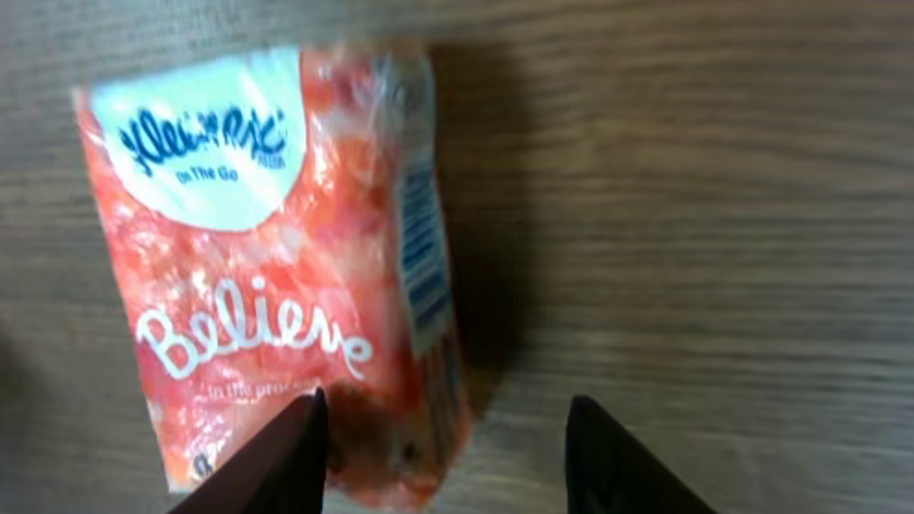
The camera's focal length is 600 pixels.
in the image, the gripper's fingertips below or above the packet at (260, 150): below
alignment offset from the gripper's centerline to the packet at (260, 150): 0.026 meters to the left and 0.043 meters up
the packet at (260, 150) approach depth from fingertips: 0.008 meters
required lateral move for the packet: left
